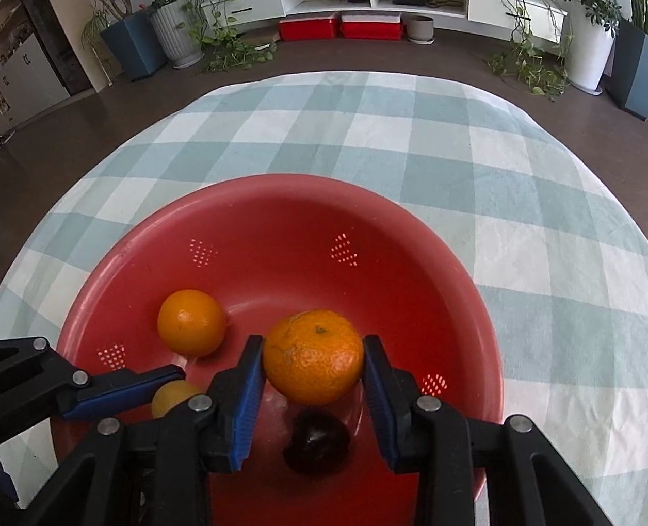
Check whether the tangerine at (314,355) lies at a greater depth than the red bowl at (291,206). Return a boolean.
False
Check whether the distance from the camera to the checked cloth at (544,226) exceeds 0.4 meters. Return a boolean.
False
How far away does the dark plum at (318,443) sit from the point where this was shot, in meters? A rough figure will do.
Around 0.11 meters.
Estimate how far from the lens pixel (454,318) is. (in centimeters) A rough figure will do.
Around 10 centimeters.
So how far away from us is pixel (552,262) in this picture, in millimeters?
Around 163 millimeters.
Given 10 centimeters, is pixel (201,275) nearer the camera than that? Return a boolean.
False
